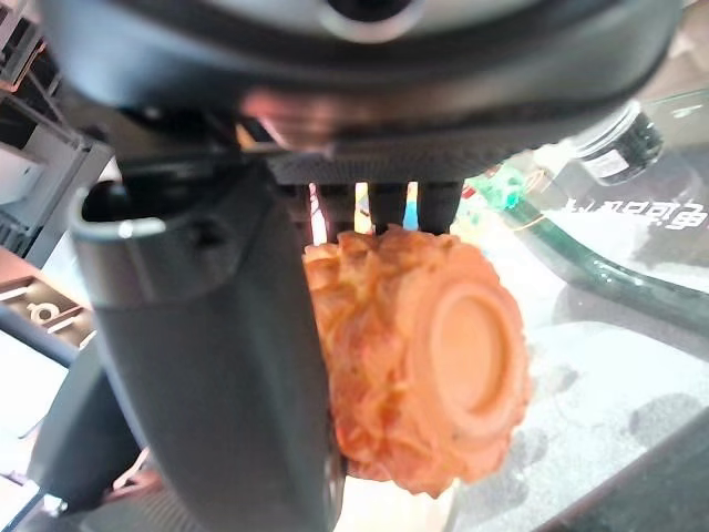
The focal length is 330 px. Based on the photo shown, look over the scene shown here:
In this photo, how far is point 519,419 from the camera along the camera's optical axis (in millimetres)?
95

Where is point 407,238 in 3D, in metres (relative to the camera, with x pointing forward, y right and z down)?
(0.097, 0.016, -0.011)

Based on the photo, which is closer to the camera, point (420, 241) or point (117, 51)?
point (117, 51)

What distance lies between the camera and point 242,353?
0.175 feet

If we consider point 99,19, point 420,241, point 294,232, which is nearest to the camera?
point 99,19

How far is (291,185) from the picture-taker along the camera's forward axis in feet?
0.33

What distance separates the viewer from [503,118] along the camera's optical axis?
0.167 feet

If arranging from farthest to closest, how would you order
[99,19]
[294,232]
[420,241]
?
1. [420,241]
2. [294,232]
3. [99,19]

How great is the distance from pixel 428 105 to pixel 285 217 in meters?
0.03

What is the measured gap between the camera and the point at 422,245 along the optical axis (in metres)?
0.09

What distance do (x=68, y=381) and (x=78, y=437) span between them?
2.5cm

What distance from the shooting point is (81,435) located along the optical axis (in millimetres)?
117

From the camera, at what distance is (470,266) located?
0.09 m

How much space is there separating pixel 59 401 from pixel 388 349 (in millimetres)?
128

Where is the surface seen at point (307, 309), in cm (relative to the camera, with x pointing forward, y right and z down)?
(7.0, -0.9, 0.7)

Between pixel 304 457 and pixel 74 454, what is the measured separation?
10.2 cm

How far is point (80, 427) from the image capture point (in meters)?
0.12

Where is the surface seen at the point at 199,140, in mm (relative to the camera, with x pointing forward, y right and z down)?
(49, -22, -20)

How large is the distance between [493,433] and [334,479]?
0.143 feet

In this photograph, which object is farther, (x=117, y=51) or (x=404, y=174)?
(x=404, y=174)

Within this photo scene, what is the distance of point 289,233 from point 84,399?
0.11 metres

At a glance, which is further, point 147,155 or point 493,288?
point 493,288

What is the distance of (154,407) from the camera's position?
5.5cm
